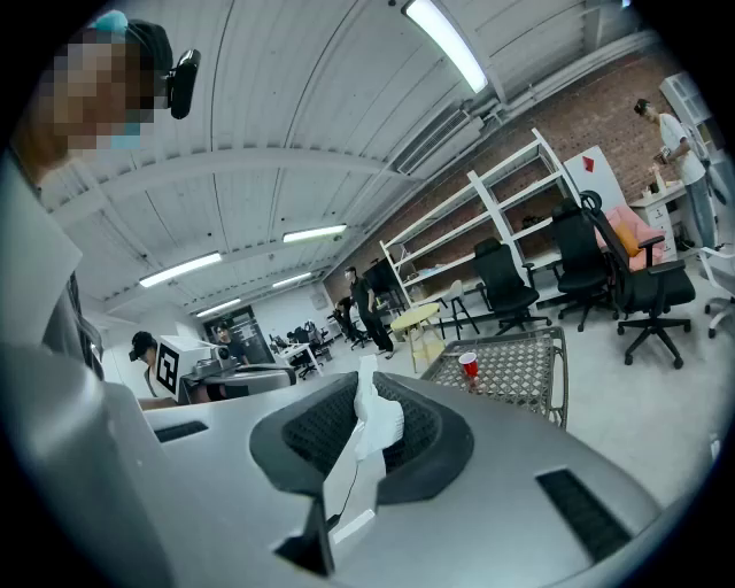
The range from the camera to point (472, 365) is 63 cm.
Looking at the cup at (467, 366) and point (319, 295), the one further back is point (319, 295).
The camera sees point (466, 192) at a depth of 206 cm.
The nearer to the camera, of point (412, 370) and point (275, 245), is point (412, 370).
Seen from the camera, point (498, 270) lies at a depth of 184 cm.
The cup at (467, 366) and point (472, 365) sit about 2 cm from each other.
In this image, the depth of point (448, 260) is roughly 313 cm.
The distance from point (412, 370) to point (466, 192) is 258 cm.
